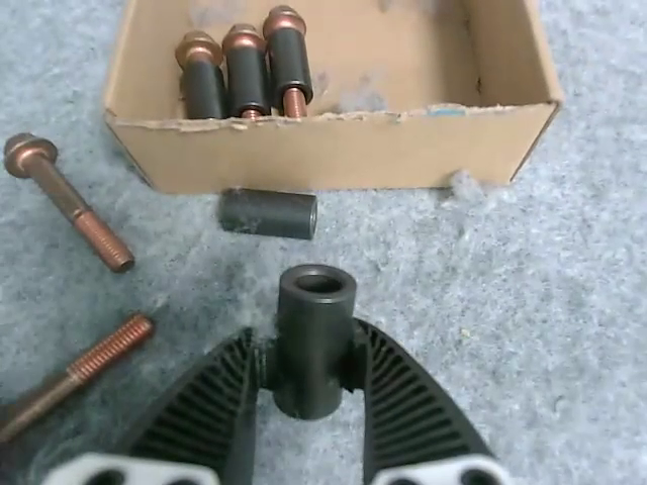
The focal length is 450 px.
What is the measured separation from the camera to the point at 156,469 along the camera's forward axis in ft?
0.23

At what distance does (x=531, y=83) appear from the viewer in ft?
0.54

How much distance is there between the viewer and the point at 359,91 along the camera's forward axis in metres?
0.21

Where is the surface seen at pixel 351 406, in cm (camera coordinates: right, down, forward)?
(0.6, 5.5, 15.3)

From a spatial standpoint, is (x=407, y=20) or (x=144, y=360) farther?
(x=407, y=20)

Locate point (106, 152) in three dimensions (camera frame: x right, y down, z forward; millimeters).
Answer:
(-100, -40, 202)

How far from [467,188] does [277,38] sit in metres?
0.11

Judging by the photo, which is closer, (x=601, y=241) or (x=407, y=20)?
(x=601, y=241)

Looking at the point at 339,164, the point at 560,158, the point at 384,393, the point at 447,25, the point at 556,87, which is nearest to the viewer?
the point at 384,393

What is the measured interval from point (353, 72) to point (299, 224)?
0.302 ft

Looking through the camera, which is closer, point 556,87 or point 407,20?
point 556,87

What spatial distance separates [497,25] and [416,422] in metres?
0.17

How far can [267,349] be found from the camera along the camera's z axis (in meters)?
0.11

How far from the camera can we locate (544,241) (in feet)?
0.59

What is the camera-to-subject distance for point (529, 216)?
18.6 cm

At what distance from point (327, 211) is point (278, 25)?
0.302ft

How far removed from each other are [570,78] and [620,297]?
0.11 m

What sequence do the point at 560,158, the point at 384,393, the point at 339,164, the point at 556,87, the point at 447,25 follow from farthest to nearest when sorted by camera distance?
the point at 447,25, the point at 560,158, the point at 339,164, the point at 556,87, the point at 384,393

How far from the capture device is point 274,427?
0.15 metres

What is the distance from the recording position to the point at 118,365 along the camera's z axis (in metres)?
0.16

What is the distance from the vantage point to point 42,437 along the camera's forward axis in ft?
0.49

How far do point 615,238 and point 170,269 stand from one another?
17.6 cm

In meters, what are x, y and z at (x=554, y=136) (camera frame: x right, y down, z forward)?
(0.098, -0.047, 0.204)
